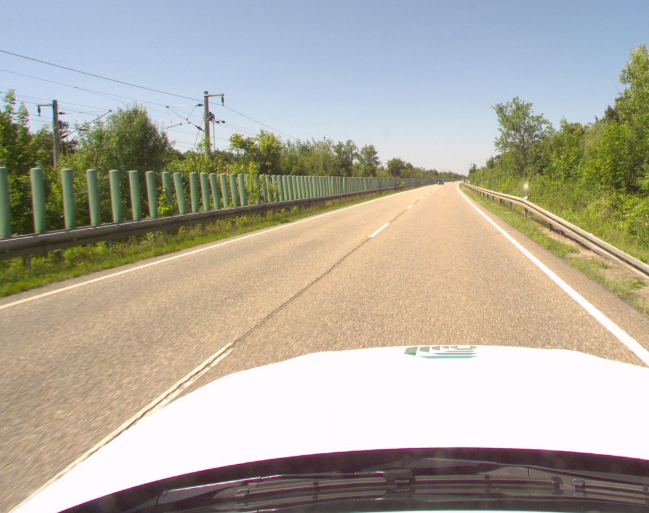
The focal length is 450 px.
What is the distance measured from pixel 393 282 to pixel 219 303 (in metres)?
2.38

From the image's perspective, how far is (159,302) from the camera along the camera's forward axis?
668cm

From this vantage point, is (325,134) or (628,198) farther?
(325,134)

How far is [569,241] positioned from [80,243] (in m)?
10.6

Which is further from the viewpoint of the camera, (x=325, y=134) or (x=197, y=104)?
(x=325, y=134)

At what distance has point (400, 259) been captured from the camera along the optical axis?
28.9ft

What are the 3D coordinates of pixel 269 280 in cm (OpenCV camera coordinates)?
(-78, 34, 759)

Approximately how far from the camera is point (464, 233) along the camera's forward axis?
40.3ft

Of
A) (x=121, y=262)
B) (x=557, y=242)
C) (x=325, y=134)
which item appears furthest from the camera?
(x=325, y=134)

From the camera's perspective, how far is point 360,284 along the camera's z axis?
6.89 m

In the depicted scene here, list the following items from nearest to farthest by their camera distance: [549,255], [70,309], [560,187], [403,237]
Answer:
[70,309] < [549,255] < [403,237] < [560,187]

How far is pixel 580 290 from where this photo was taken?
559cm

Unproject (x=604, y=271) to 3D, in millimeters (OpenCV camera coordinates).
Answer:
(4595, 333, 6670)

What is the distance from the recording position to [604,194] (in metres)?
14.4

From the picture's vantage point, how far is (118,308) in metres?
6.56

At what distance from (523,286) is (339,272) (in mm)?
3132

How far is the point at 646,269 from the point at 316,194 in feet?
72.0

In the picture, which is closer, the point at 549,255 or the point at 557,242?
the point at 549,255

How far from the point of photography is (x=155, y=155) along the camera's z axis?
1805cm

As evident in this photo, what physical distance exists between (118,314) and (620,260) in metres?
7.42

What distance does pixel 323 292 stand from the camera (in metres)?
6.52

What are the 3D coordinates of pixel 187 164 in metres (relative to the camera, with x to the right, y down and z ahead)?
(-6.03, -4.28, 22.16)

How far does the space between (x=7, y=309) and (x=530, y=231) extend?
10.7 metres
